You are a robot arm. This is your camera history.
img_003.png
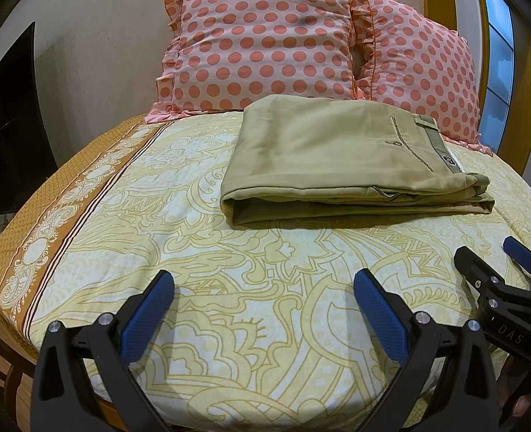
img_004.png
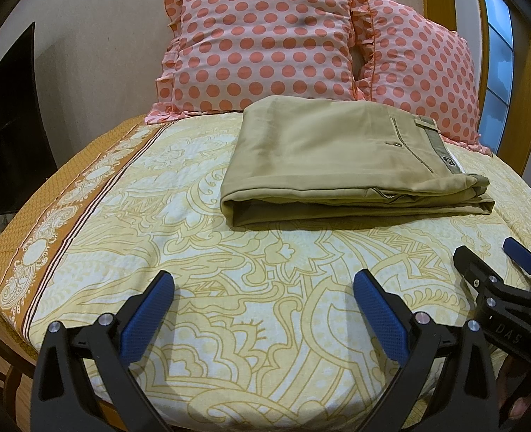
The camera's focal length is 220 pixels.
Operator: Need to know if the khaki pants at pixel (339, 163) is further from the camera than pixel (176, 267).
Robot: Yes
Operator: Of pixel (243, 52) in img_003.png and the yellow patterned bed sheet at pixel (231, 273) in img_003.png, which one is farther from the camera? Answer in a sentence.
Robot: As for the yellow patterned bed sheet at pixel (231, 273) in img_003.png and pixel (243, 52) in img_003.png, the farther away is pixel (243, 52) in img_003.png.
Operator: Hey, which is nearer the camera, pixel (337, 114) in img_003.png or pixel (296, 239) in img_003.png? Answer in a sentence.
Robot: In the comparison between pixel (337, 114) in img_003.png and pixel (296, 239) in img_003.png, the closer to the camera is pixel (296, 239) in img_003.png.
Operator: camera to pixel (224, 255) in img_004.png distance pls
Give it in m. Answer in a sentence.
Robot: Pixel (224, 255) in img_004.png appears at a camera distance of 0.135 metres.
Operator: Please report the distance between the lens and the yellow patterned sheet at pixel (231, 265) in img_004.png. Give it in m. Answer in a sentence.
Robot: Seen from the camera, the yellow patterned sheet at pixel (231, 265) in img_004.png lies at a depth of 0.129 metres.
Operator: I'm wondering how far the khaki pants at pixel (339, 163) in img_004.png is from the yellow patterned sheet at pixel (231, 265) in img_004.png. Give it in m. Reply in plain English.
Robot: Straight-line distance, the yellow patterned sheet at pixel (231, 265) in img_004.png to the khaki pants at pixel (339, 163) in img_004.png: 0.133 metres.
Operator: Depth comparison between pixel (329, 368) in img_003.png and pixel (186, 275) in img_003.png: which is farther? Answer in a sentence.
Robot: Ranking pixel (329, 368) in img_003.png and pixel (186, 275) in img_003.png by depth, the farther comes out as pixel (186, 275) in img_003.png.
